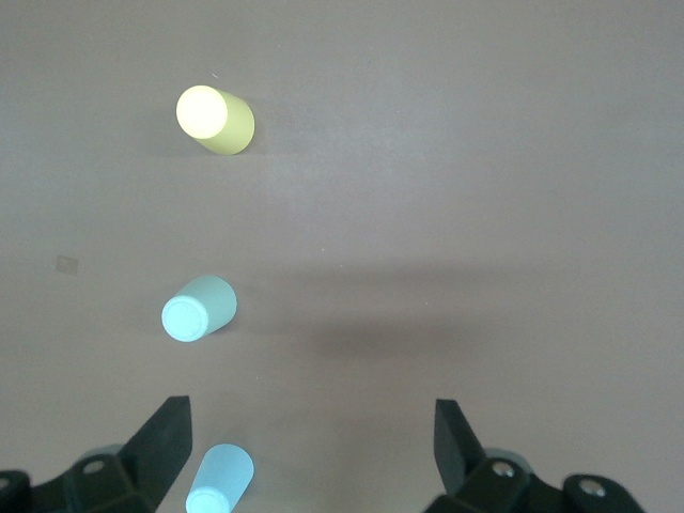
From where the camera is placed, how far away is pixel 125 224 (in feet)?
1.816

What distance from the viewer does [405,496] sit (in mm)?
592

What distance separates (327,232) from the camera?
0.543 metres

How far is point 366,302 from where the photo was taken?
1.818ft

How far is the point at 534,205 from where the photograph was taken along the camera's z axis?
0.526 m

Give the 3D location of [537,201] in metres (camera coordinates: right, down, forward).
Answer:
(0.245, -0.072, 0.525)

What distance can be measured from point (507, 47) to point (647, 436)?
0.551 meters

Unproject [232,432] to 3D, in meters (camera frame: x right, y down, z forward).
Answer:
(-0.161, 0.250, 0.590)

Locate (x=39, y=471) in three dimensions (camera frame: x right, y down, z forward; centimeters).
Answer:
(-45.5, 31.8, 61.1)

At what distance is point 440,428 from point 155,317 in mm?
520

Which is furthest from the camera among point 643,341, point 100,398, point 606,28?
point 100,398

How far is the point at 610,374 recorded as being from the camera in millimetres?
553

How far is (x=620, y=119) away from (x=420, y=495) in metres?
0.570

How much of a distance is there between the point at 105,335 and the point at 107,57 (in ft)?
1.216

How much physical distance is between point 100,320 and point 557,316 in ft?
2.046

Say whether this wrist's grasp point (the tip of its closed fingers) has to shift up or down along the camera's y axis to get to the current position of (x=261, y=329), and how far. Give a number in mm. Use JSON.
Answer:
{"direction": "down", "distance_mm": 38}

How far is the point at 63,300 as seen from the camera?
572mm

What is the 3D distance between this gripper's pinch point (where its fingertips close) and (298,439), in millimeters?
471

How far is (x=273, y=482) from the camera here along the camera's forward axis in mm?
599

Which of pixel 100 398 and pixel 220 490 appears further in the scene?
pixel 100 398

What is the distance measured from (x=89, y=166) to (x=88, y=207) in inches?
2.18

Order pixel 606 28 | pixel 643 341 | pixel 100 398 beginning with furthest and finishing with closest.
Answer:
pixel 100 398 → pixel 643 341 → pixel 606 28

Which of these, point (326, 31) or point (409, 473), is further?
point (409, 473)

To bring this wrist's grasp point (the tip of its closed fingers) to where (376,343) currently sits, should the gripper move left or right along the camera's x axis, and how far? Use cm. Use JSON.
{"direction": "right", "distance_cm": 5.4}

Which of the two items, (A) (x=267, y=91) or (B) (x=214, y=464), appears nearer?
(A) (x=267, y=91)

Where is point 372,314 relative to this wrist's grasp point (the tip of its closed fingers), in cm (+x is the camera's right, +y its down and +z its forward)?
(4.8, 1.6, 39.2)

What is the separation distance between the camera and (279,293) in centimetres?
55.8
